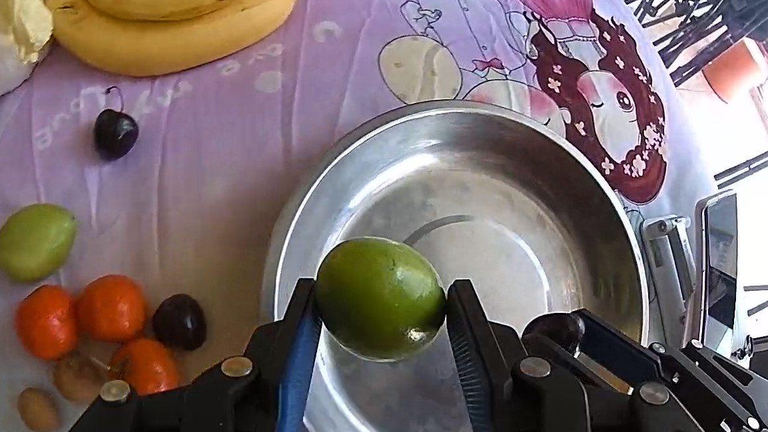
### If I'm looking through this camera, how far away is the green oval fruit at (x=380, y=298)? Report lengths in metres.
0.103 m

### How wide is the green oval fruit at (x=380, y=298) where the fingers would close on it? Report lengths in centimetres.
3.6 cm

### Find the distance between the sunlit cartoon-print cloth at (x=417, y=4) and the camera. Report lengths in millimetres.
301 mm

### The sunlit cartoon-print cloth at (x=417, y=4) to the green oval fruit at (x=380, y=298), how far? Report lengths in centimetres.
26.5 cm

